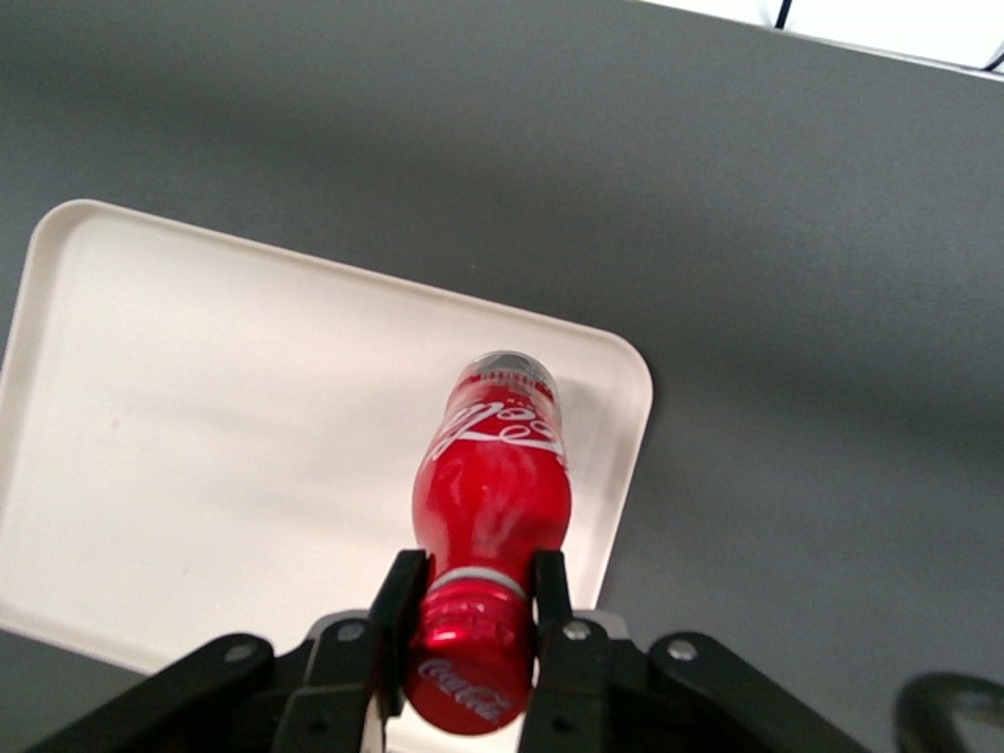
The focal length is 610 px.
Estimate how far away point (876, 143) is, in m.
0.338
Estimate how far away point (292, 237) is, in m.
0.361
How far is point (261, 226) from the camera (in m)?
0.362
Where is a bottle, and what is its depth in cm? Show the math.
Pixel: (493, 494)
Endpoints: (417, 539), (558, 545)
Apparent span = sqrt((558 - 417)^2 + (545 - 539)^2) = 141 px
True span ≈ 3.9 cm
Depth = focal length * true span / apparent span = 610 * 3.9 / 141 = 16.9 cm
